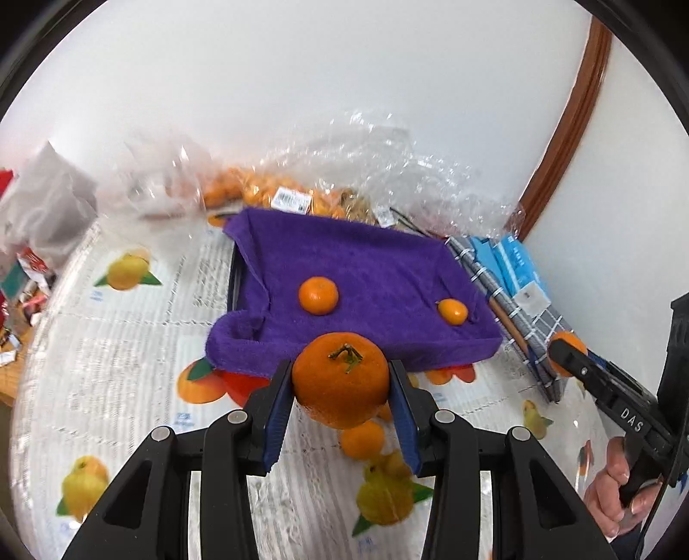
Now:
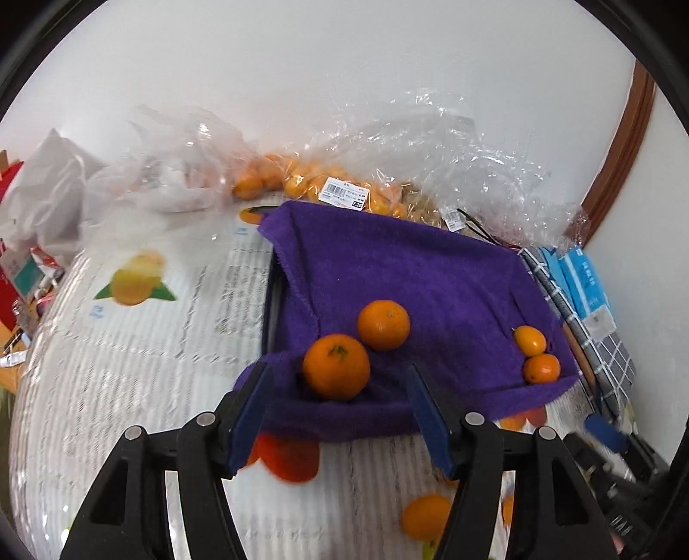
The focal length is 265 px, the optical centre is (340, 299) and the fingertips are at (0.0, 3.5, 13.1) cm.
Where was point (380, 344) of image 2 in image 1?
[316, 310]
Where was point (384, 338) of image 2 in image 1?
[319, 306]
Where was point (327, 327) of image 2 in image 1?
[276, 299]
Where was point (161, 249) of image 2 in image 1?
[148, 246]
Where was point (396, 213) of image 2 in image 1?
[335, 214]
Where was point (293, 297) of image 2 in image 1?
[250, 278]
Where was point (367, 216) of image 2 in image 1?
[309, 218]
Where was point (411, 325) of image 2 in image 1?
[343, 298]
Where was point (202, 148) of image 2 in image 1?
[181, 168]
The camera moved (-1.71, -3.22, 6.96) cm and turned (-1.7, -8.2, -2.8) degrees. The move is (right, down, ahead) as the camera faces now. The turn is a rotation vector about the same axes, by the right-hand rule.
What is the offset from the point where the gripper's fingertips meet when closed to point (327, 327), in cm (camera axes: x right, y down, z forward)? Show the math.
In image 1: (276, 299)
Lens distortion: small
With the camera's turn undone = (276, 299) rotated by (1.7, 8.2, 2.8) degrees = (315, 289)
Parallax in y = 289 - 327 = -38 px
Pixels from centre = 289 - 299 = -10 px
Depth = (focal length * move down - pixels from centre * move ahead) / parallax = (265 * (-3.22) - (-10) * 6.96) / (-38) = (-853.3 - (-69.6)) / (-38) = -783.7 / (-38) = 20.6 cm
Right of the camera = (x - centre x) * depth / focal length = (327 - 340) * 20.6 / 265 = -1.0 cm
Down from the camera = (y - centre y) * depth / focal length = (327 - 299) * 20.6 / 265 = 2.2 cm
Offset = (right, down, depth) - fingertips = (-1.0, 2.2, 20.6) - (0.0, 3.5, 13.1) = (-1.0, -1.3, 7.5) cm
Between the fingers? no
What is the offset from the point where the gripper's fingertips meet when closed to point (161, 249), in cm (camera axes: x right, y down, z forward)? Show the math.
In image 1: (148, 246)
Lens distortion: too large to triangulate
Estimated depth ~ 21.9 cm
Right of the camera ~ -17.9 cm
Down from the camera ~ -5.0 cm
Offset = (right, down, depth) - fingertips = (-17.9, -5.0, 21.9) - (0.0, 3.5, 13.1) = (-17.9, -8.5, 8.8) cm
Between the fingers? no
